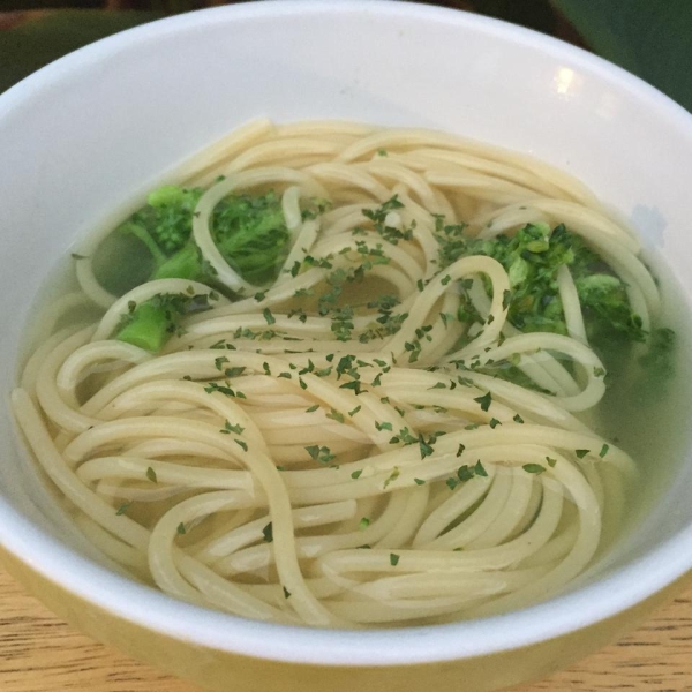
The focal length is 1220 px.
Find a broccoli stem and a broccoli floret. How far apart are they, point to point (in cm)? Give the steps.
Broccoli stem: pixel (149, 326), depth ~ 22.5 cm
Broccoli floret: pixel (540, 279), depth ~ 23.4 cm
Difference in the image plane ~ 7.4 cm
Depth difference = 23.4 - 22.5 = 0.9 cm
Straight-line distance = sqrt(difference in the image plane**2 + depth difference**2) = sqrt(7.4**2 + 0.9**2) = 7.5 cm
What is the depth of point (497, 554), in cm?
20.0
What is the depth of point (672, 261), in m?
0.239
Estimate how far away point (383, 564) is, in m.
0.197
